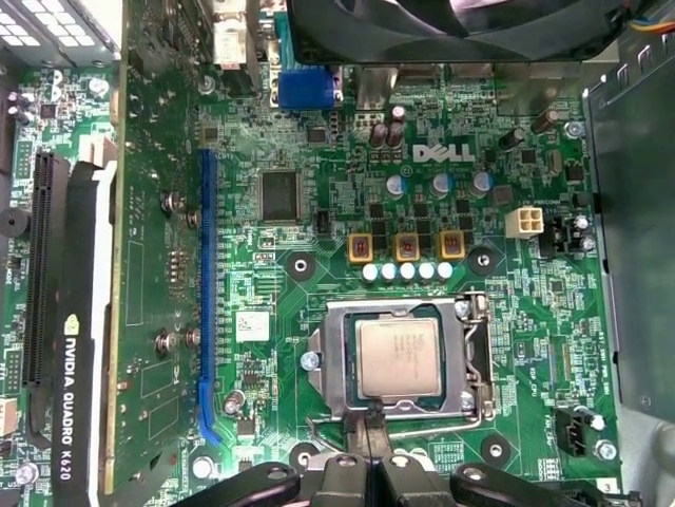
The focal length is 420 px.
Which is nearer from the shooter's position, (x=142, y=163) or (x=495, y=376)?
(x=142, y=163)

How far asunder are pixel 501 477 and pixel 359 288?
8.9cm

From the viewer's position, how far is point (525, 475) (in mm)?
163

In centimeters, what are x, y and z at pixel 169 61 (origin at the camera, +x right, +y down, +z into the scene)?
(-5.3, -6.2, 13.0)

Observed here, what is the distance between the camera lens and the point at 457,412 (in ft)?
0.528

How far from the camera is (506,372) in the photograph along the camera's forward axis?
16.7 cm

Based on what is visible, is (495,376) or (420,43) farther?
(495,376)

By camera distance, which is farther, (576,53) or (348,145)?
(348,145)

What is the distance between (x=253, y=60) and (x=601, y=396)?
0.194 metres

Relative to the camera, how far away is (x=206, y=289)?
158 millimetres

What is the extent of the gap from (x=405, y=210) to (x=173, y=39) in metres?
0.104

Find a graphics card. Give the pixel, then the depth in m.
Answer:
[73, 350], 0.096 m

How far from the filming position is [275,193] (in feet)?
0.566

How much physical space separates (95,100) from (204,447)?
0.493 ft

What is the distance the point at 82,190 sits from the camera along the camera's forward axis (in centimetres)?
10.1

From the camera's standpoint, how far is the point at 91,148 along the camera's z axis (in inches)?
6.19

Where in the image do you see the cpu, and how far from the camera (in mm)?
(398,356), 161 mm

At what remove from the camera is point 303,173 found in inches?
6.88

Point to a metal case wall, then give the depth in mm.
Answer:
(633, 231), 167 mm

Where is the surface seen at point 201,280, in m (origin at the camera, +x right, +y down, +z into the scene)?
(-0.051, 0.008, 0.158)
